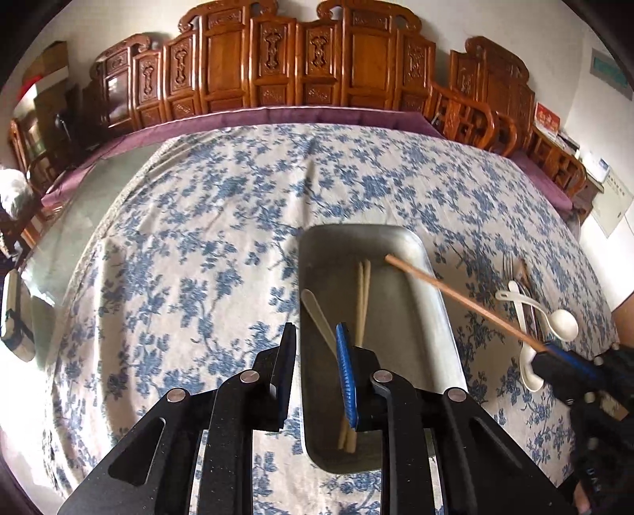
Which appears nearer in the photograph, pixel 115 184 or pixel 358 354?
pixel 358 354

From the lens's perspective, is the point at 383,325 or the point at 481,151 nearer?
the point at 383,325

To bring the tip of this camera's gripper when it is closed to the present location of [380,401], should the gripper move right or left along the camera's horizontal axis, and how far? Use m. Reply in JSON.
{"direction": "right", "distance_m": 0.021}

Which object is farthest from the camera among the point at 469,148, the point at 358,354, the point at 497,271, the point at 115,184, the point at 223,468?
the point at 469,148

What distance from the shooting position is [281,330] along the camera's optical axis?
224 mm

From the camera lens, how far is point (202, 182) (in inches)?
14.53

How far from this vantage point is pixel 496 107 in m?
0.897

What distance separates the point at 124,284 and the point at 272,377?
11.10 inches

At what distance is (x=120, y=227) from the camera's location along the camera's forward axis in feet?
0.995

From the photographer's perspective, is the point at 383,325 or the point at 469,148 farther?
the point at 469,148

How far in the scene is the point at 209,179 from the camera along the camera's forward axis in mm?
373

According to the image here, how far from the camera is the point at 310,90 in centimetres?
94.4

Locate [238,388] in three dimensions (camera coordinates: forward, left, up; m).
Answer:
(0.073, 0.027, -0.041)

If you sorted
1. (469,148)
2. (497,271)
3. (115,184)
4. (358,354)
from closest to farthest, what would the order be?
(358,354) < (497,271) < (115,184) < (469,148)

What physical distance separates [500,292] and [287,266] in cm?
27.3

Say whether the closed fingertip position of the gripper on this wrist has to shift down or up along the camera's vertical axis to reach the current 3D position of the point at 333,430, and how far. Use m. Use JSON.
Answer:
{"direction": "down", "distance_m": 0.097}

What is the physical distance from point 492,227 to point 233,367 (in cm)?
43.1

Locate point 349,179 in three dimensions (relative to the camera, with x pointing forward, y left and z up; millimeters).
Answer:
(378, -54, 148)

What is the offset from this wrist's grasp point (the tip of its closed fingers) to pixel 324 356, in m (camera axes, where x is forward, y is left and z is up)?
(0.079, -0.007, -0.043)

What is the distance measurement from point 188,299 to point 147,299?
0.058m

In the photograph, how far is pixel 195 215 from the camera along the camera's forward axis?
31.7 cm

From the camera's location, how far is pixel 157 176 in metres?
0.388

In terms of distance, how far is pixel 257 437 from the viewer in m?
0.163

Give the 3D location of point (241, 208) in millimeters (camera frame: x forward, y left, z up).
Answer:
(326, 106, 86)

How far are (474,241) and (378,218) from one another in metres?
0.155

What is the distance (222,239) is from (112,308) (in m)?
0.171

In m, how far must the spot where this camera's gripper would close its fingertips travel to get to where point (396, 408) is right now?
0.072
